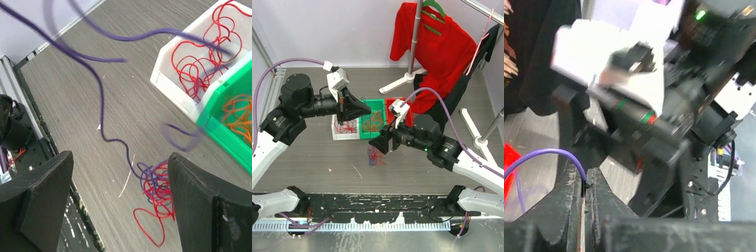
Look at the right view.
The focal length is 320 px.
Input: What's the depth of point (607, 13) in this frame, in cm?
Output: 76.0 centimetres
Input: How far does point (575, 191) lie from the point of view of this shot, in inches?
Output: 4.1 inches
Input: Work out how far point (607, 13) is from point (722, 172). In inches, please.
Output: 17.5 inches
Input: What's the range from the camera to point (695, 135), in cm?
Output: 59.8 centimetres
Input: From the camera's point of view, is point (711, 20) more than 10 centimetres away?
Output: Yep
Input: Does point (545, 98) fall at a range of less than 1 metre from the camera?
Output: Yep
